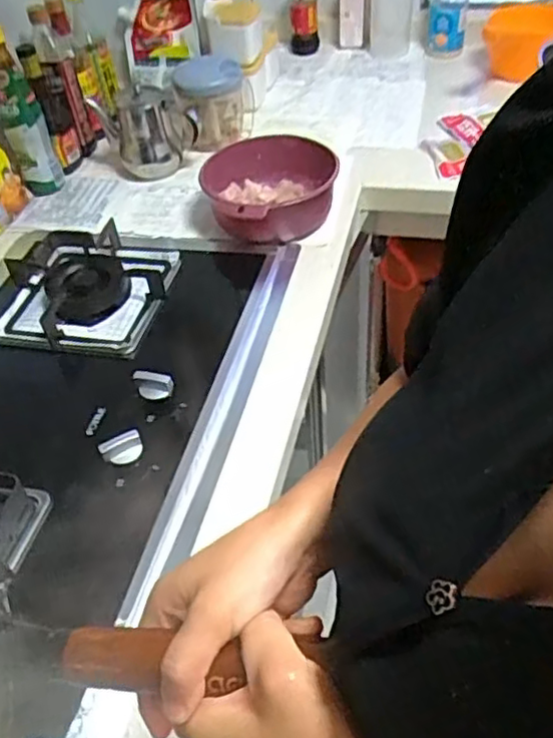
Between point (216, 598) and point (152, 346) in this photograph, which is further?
point (152, 346)

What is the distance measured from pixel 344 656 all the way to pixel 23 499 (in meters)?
0.46

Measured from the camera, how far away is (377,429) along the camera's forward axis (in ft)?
1.06

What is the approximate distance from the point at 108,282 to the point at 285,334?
0.857 ft

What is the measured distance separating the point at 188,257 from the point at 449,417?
29.12 inches

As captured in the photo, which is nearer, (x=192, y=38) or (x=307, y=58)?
(x=192, y=38)

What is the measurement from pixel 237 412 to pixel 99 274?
303 mm

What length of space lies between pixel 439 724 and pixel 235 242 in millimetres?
802

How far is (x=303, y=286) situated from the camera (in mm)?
970

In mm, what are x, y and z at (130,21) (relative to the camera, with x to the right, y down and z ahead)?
(-268, -634, 1272)

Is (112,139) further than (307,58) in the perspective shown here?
No

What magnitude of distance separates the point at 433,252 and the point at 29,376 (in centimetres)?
90.6

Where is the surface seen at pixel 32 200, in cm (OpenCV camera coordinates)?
(-41.4, -28.5, 115.6)

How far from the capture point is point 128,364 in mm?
859

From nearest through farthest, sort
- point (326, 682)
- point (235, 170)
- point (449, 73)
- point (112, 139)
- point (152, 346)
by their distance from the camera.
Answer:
1. point (326, 682)
2. point (152, 346)
3. point (235, 170)
4. point (112, 139)
5. point (449, 73)

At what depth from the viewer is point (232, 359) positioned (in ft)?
2.77

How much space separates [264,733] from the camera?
27.5cm

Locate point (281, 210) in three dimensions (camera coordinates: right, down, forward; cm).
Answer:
(0.6, -23.0, 99.3)

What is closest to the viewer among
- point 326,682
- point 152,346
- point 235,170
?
point 326,682

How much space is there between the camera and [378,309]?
1.48m

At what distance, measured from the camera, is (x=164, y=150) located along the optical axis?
1170 millimetres

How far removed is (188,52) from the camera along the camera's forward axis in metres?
1.29

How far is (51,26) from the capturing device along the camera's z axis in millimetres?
1183
